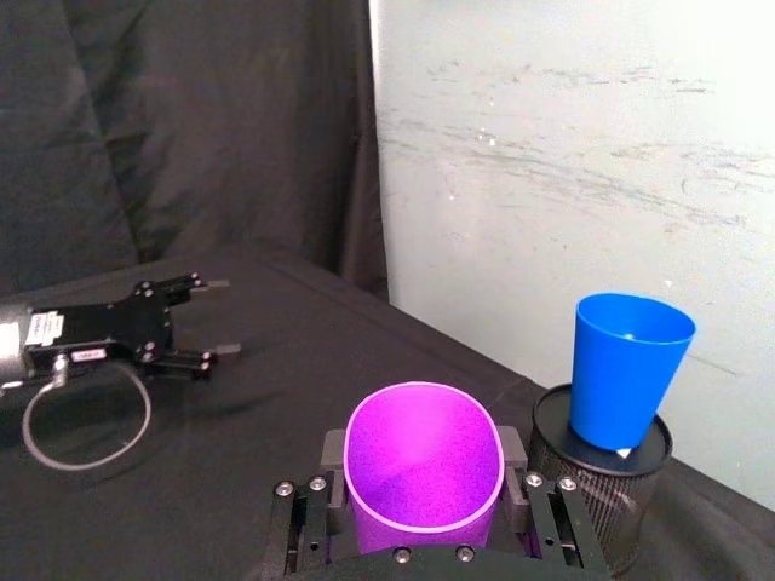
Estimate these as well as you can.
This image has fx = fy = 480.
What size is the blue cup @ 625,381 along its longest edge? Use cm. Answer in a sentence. The estimate for the length of the blue cup @ 625,381 is 9 cm.
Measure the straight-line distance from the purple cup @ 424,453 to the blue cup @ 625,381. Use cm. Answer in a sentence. The blue cup @ 625,381 lies at a distance from the purple cup @ 424,453 of about 15 cm.
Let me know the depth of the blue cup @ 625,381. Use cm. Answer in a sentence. The distance between the camera and the blue cup @ 625,381 comes out to 26 cm.
